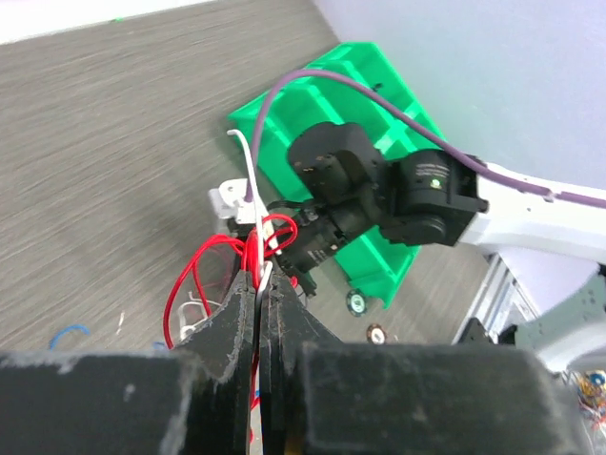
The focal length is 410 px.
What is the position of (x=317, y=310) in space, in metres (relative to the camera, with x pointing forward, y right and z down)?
(0.582, 0.020, 0.116)

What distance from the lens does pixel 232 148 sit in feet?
1.920

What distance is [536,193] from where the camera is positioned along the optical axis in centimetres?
37.1

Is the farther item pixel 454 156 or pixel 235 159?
pixel 235 159

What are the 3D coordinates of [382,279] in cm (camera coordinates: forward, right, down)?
(59.2, 11.1, 7.3)

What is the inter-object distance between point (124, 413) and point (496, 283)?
97.8 cm

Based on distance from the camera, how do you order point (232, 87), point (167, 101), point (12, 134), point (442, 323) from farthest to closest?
point (442, 323) > point (232, 87) > point (167, 101) > point (12, 134)

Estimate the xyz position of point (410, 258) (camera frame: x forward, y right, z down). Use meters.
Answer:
(0.677, 0.171, 0.049)

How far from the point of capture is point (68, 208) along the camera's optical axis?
0.419 metres

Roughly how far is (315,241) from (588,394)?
0.845m

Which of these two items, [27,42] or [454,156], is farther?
[27,42]

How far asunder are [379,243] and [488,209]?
1.139 ft

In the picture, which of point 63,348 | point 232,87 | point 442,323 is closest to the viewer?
point 63,348

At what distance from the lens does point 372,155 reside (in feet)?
1.220

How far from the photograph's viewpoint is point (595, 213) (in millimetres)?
363

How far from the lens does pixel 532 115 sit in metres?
0.783

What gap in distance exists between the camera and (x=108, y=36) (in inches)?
20.38

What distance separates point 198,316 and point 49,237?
179 mm

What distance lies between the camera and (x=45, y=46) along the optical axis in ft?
1.513

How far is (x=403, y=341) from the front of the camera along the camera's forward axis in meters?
0.671

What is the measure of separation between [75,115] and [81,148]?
0.042 m

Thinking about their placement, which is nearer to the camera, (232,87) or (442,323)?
(232,87)

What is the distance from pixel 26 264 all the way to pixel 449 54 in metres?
0.785
